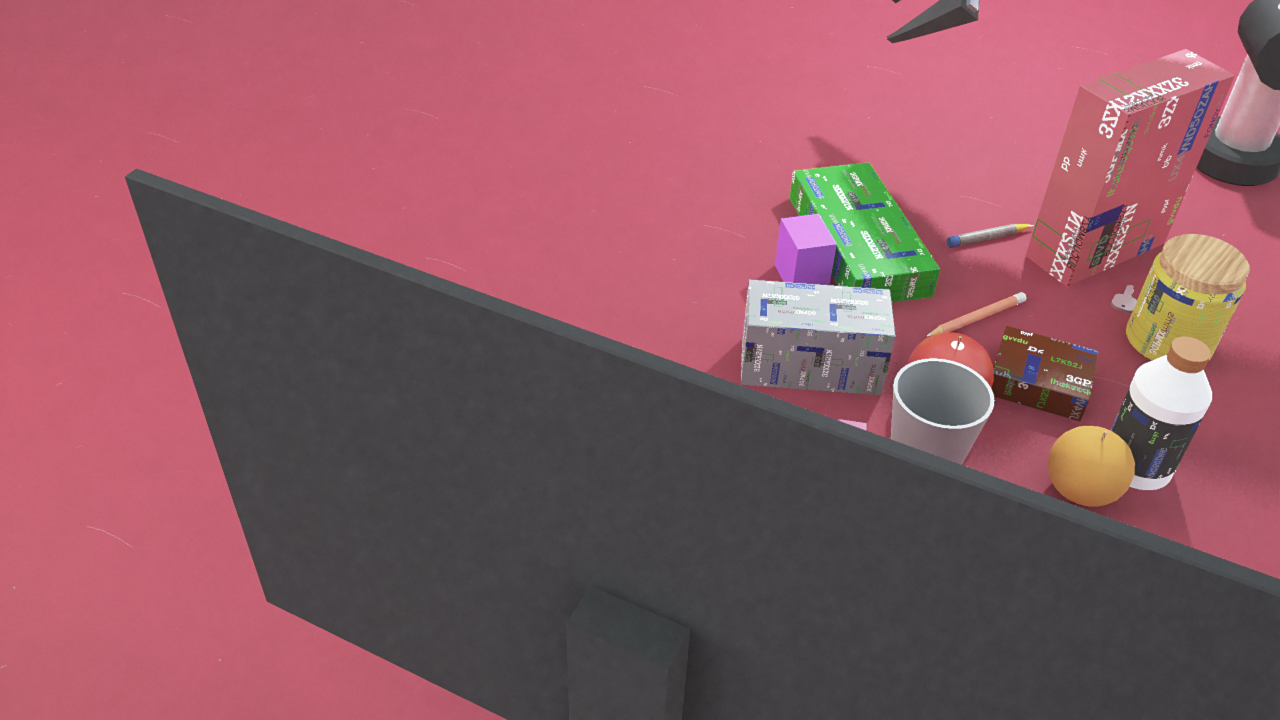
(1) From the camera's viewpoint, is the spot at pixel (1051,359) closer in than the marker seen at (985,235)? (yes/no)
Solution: Yes.
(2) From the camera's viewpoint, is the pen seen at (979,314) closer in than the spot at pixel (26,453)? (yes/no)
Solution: No.
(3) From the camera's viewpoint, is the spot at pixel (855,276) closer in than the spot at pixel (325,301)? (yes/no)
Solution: No.
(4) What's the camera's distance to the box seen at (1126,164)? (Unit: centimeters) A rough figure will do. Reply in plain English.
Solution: I'd say 112 cm.
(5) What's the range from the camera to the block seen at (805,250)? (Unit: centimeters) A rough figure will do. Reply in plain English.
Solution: The block seen at (805,250) sits about 115 cm away.
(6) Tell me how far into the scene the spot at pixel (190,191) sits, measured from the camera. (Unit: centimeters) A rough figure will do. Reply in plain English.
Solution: 54 cm, roughly.
